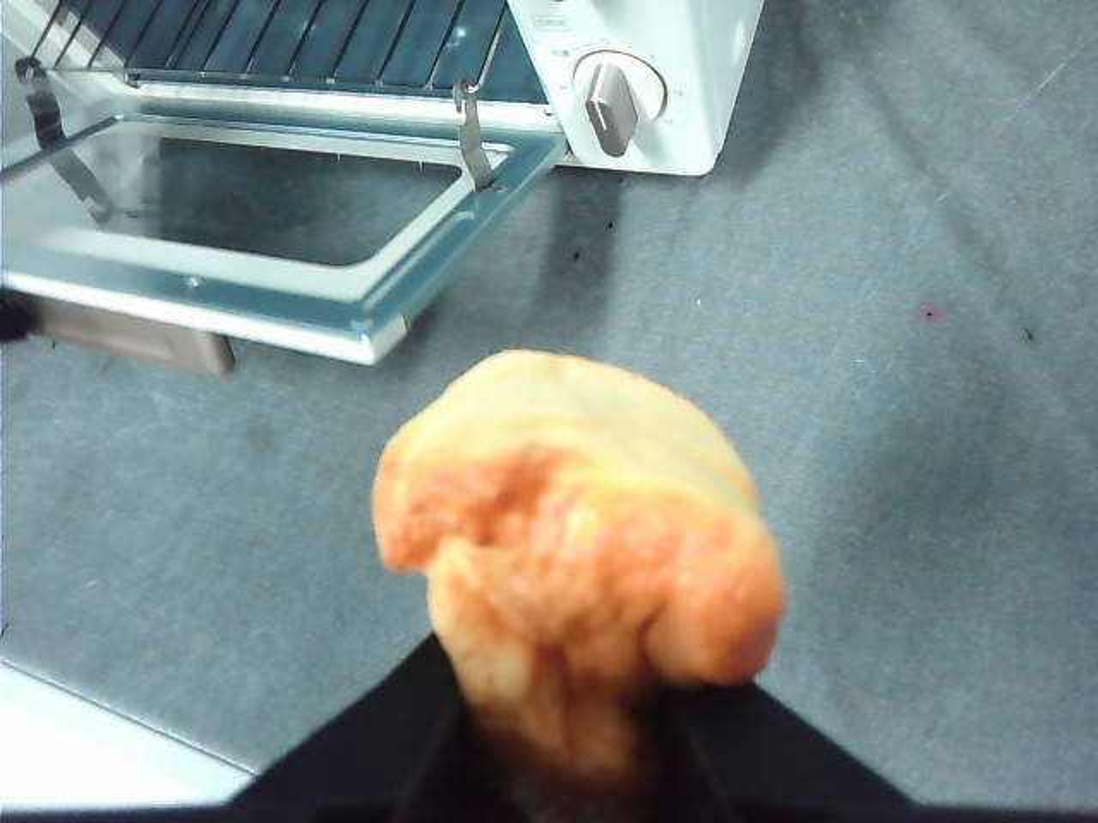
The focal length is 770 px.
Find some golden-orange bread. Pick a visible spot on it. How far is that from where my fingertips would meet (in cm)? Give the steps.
Where the fingertips would meet: pixel (568, 594), depth: about 12.3 cm
Golden-orange bread: pixel (573, 510), depth: about 7.8 cm
Ahead = object depth - fingertip depth = 7.8 - 12.3 = -4.5 cm
Right of the fingertips: about 0.0 cm
Down from the fingertips: about -1.9 cm
Distance = sqrt(ahead^2 + right^2 + down^2) = sqrt((-4.5)^2 + 0.0^2 + (-1.9)^2) = 4.9 cm
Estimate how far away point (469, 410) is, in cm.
8.7
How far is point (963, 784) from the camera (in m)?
0.254
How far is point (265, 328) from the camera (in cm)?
23.3
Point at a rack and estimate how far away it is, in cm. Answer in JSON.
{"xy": [374, 47], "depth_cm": 35.6}
